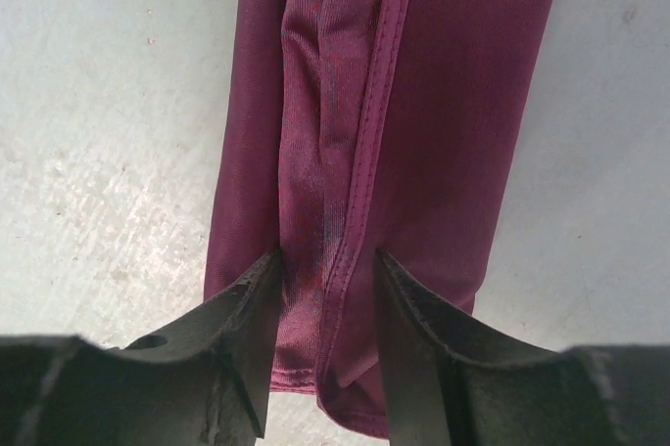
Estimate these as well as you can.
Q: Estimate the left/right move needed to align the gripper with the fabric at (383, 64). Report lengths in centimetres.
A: Right: 1.5 centimetres.
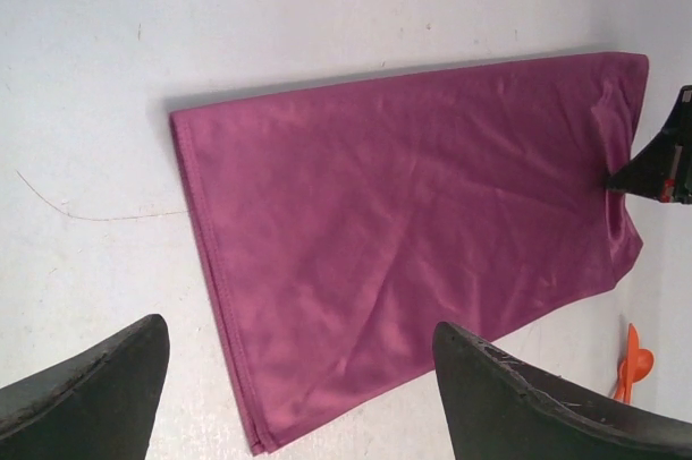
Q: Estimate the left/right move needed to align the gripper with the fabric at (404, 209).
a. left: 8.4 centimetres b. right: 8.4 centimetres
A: b.
